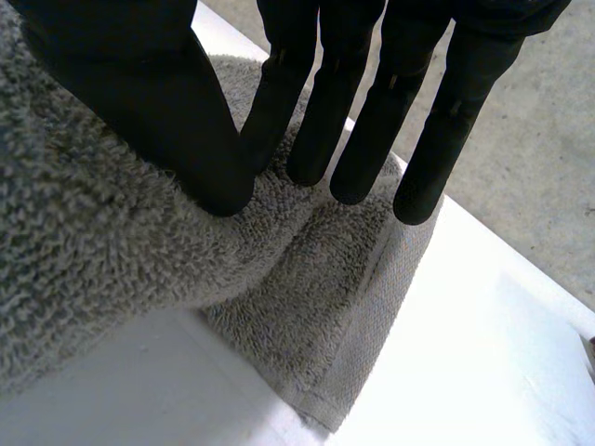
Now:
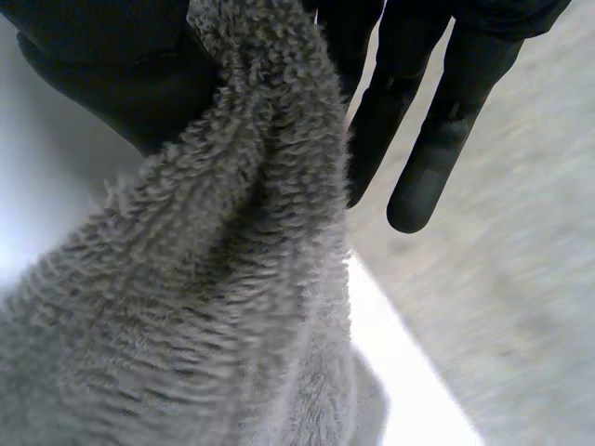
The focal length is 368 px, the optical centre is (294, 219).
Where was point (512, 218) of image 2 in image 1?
[565, 76]
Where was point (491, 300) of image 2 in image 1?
[562, 164]
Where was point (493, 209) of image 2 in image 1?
[541, 74]
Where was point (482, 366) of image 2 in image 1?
[568, 231]
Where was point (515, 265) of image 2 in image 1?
[579, 121]
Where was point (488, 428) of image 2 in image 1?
[590, 288]
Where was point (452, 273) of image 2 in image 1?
[515, 151]
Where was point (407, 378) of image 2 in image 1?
[498, 253]
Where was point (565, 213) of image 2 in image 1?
out of view
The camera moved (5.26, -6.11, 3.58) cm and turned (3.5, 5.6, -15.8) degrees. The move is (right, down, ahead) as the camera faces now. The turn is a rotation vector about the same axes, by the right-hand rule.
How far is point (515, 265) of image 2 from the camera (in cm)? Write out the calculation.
Match in image 1: (579, 121)
Lens distortion: small
Without the rotation = (579, 121) rotated by (-3.5, -5.6, 15.8) degrees = (535, 220)
Disparity in y = 220 - 265 = -45 px
Pixels from centre = 220 - 219 = 1 px
Depth = (focal length * move down - pixels from centre * move ahead) / disparity = (368 * (-6.11) - 1 * 3.58) / (-45) = (-2248.48 - 3.58) / (-45) = -2252.06 / (-45) = 50.0 cm
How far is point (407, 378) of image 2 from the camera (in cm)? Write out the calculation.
Match in image 1: (498, 253)
Lens distortion: small
Without the rotation = (498, 253) rotated by (-3.5, -5.6, 15.8) degrees = (437, 321)
Disparity in y = 321 - 378 = -57 px
Pixels from centre = 321 - 219 = 102 px
Depth = (focal length * move down - pixels from centre * move ahead) / disparity = (368 * (-6.11) - 102 * 3.58) / (-57) = (-2248.48 - 365.16) / (-57) = -2613.64 / (-57) = 45.9 cm
